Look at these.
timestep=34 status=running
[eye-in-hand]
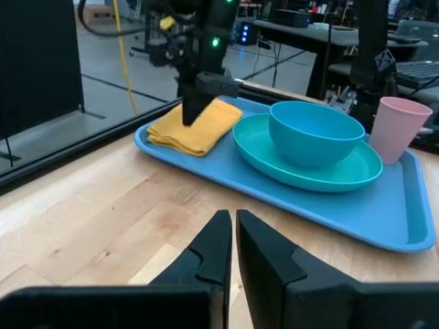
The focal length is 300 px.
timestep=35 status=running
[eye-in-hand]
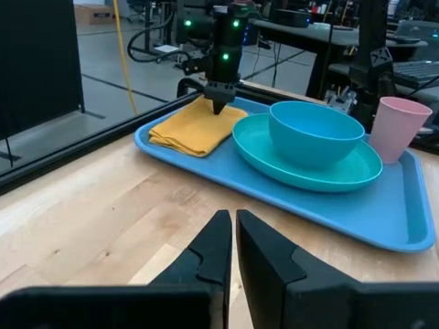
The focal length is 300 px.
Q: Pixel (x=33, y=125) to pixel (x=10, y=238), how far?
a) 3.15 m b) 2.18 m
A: b
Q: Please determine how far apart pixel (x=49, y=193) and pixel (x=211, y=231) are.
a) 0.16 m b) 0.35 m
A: b
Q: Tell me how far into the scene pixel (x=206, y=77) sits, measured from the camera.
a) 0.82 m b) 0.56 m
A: b
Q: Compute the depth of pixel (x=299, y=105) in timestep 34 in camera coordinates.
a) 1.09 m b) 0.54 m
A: b
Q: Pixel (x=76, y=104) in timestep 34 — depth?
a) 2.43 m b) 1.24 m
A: a
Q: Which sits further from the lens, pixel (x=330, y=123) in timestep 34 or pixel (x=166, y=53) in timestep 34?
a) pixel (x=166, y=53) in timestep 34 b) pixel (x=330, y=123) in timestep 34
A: b
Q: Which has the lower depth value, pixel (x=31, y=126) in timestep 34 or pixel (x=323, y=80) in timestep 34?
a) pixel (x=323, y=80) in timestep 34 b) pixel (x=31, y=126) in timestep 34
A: a
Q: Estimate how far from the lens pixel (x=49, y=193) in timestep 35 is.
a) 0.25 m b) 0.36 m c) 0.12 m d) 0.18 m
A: b
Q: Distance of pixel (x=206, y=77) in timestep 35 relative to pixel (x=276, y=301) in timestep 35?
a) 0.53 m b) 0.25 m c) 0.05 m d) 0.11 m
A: a
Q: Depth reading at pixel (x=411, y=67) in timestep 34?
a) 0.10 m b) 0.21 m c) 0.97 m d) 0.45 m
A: c
